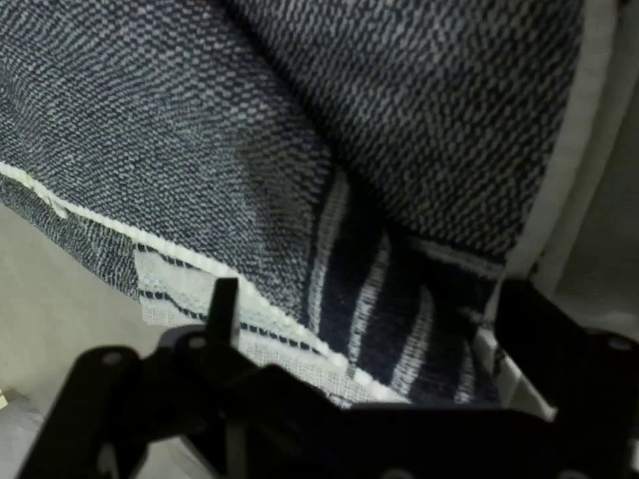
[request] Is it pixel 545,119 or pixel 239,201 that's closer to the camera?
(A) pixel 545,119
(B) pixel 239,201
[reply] A
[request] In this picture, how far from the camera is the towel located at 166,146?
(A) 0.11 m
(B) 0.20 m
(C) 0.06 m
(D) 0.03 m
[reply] B
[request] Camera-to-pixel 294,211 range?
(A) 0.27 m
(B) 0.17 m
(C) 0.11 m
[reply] B
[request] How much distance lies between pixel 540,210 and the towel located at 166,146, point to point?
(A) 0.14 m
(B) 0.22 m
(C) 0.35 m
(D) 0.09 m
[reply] A
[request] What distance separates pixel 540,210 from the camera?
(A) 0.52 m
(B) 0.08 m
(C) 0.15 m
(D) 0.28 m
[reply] C
